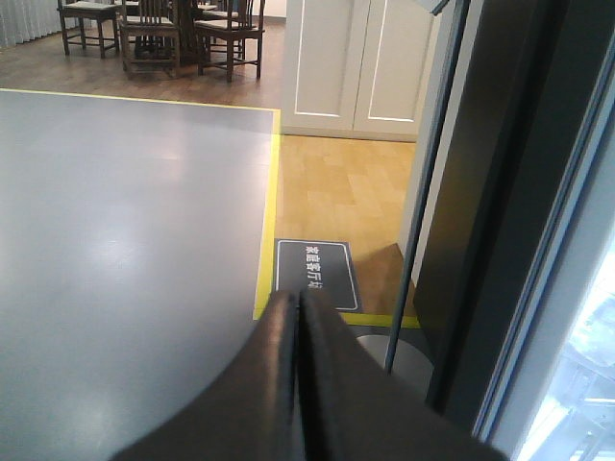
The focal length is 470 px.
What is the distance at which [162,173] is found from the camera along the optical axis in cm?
250.0

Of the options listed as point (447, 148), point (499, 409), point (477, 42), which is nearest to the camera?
point (499, 409)

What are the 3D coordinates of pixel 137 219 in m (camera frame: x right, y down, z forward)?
(-0.678, 0.039, 2.046)

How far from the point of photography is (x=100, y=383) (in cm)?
126.0

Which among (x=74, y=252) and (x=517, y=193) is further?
(x=74, y=252)

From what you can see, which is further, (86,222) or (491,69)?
(86,222)

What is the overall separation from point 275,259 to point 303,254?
12.1 centimetres

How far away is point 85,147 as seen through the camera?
9.091ft

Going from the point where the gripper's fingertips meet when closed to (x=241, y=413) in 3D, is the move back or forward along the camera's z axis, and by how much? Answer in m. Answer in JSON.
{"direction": "back", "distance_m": 0.053}

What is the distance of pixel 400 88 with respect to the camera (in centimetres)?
316.8

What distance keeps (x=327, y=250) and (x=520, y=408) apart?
4.673 feet

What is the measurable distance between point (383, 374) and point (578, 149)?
0.37 meters

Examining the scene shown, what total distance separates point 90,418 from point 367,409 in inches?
51.20

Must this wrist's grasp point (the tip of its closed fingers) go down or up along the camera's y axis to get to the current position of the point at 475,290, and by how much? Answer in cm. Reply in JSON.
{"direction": "down", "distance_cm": 5.1}

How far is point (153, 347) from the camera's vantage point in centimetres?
138.7

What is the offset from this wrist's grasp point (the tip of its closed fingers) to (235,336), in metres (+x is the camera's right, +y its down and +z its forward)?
(-0.182, 0.353, 1.323)

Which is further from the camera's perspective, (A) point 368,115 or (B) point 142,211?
(A) point 368,115

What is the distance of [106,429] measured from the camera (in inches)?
44.92

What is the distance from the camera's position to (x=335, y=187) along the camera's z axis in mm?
2482

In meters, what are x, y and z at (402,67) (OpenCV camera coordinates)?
(0.689, -0.927, 3.097)

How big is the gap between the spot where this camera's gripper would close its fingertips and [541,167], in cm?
34.8

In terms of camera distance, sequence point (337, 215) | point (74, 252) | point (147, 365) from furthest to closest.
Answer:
1. point (337, 215)
2. point (74, 252)
3. point (147, 365)

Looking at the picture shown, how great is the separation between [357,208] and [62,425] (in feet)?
4.95

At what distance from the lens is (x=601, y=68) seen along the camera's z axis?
348mm

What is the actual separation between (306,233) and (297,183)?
52.2 centimetres

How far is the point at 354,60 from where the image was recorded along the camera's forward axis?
308.3cm

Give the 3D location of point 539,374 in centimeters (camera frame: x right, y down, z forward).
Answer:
(23.8, 16.1, 47.0)
